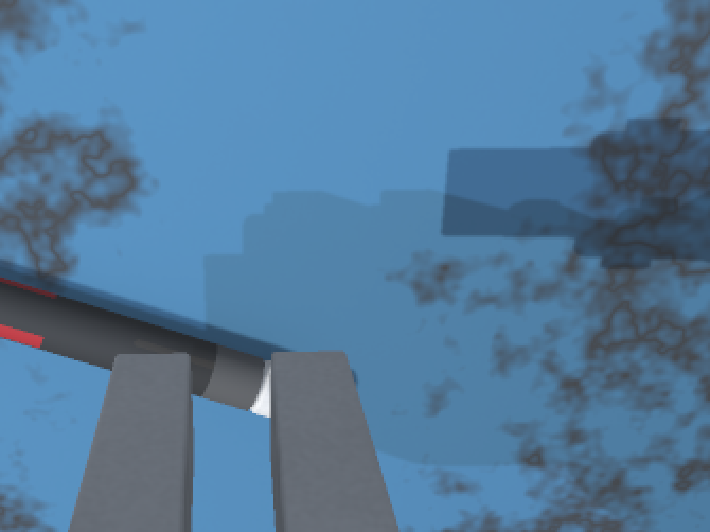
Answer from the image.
Operator: Can you see whether the spot at pixel (511, 13) or the spot at pixel (628, 340) is farther from the camera?
Robot: spot at pixel (628, 340)
Operator: What's the distance from my viewpoint to the spot at pixel (524, 471)? Answer in centimeters. Digits only.
Robot: 16.5
Operator: Taking 6 cm as the threshold, is the spot at pixel (51, 41) beyond it from the camera? Yes or no?
Robot: yes
Operator: Calculate the distance from the spot at pixel (511, 13) to the spot at pixel (41, 346). Answer in centimeters. Digits only.
Robot: 7.4
Operator: Give me the range from the camera to the spot at pixel (486, 414). Answer in centimeters. Digits only.
Robot: 15.9
Operator: What's the distance from my viewpoint to the spot at pixel (41, 346)? Answer in centimeters. Digits only.
Robot: 13.5
Operator: How much distance lies between the spot at pixel (463, 210) and the spot at pixel (524, 471), point to point? Answer in centimeters. Digits only.
Robot: 4.8
Operator: What distance separates the spot at pixel (463, 210) from the camera? Answer in centimeters. Digits only.
Robot: 14.2
